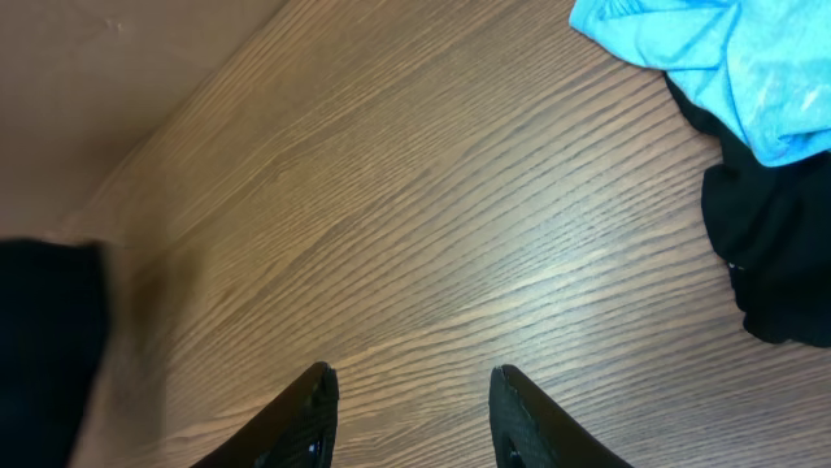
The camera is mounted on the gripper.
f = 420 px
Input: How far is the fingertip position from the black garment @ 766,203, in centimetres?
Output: 24.7
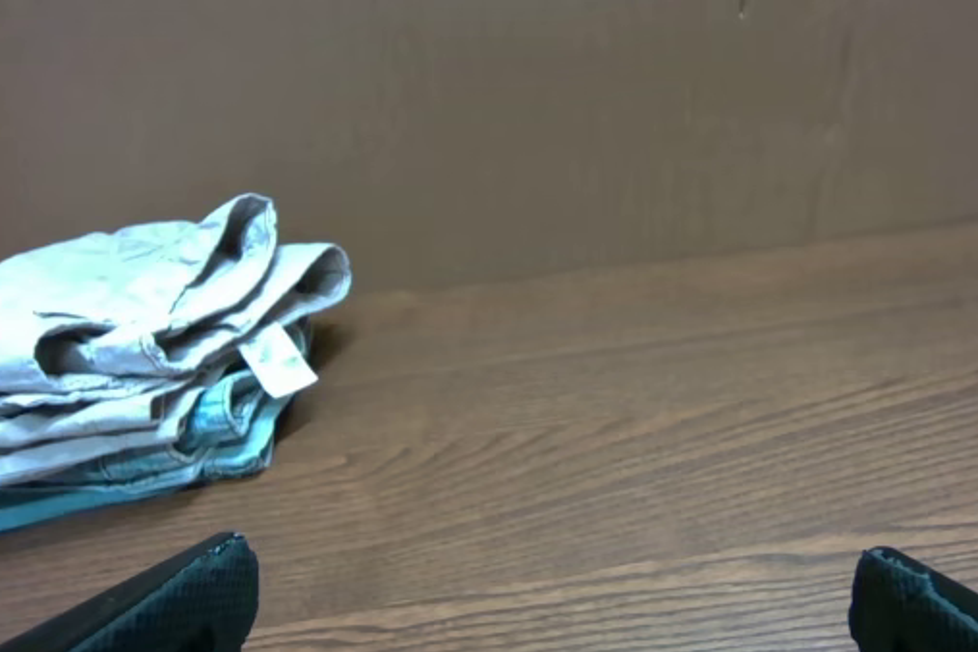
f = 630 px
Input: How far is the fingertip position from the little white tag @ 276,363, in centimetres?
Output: 35.9
